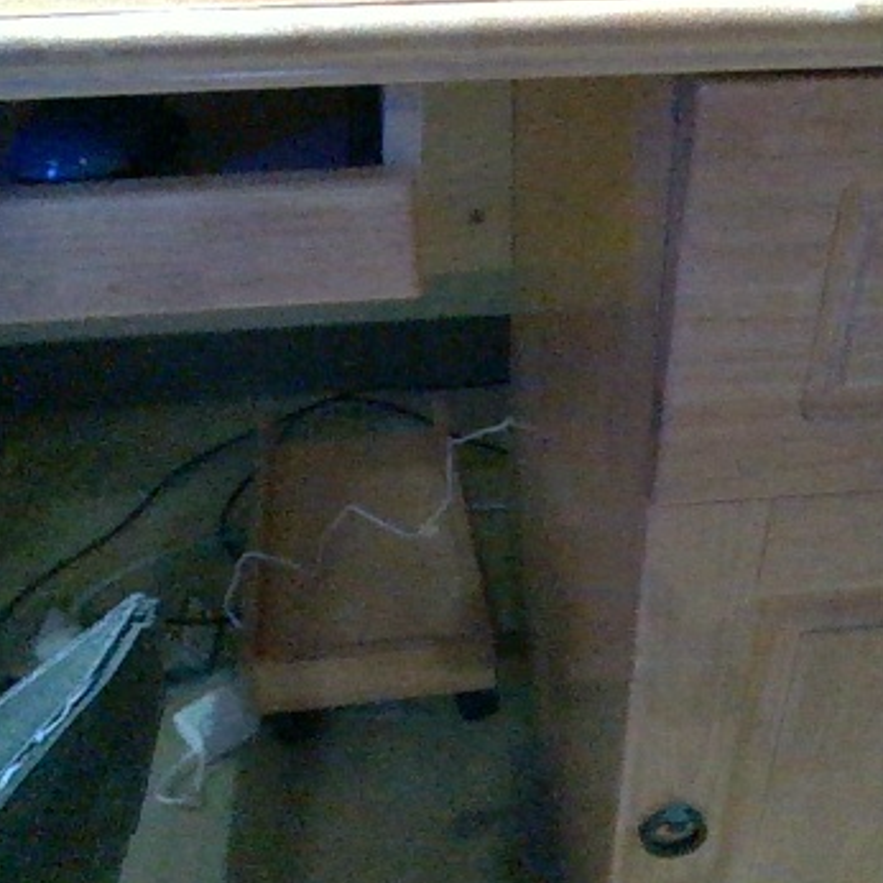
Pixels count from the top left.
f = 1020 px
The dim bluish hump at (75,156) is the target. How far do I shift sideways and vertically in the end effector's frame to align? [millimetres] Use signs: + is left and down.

(160, 36)

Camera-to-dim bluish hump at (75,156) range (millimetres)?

369

